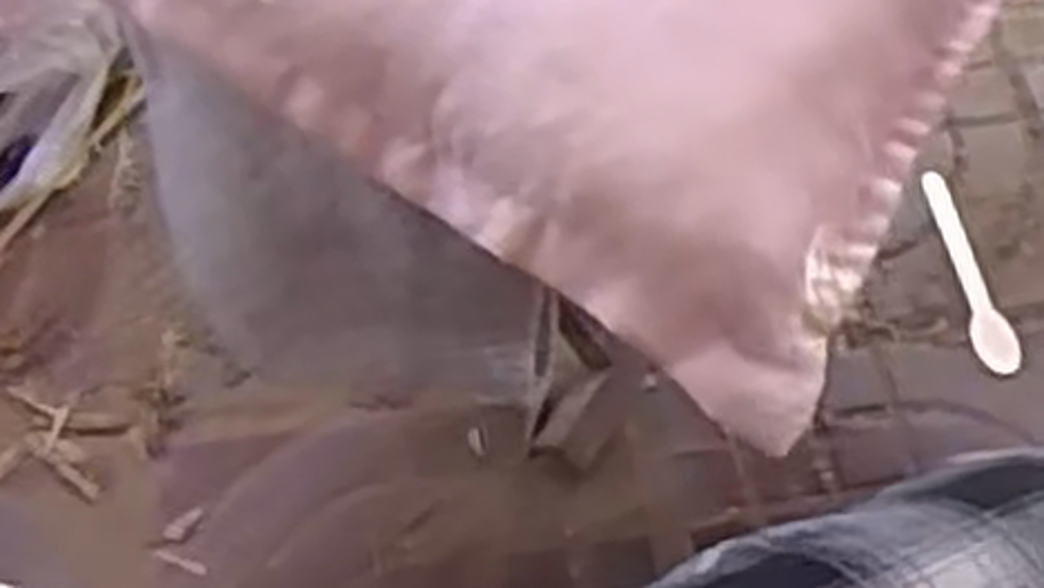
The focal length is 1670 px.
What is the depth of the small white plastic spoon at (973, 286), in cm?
112.0
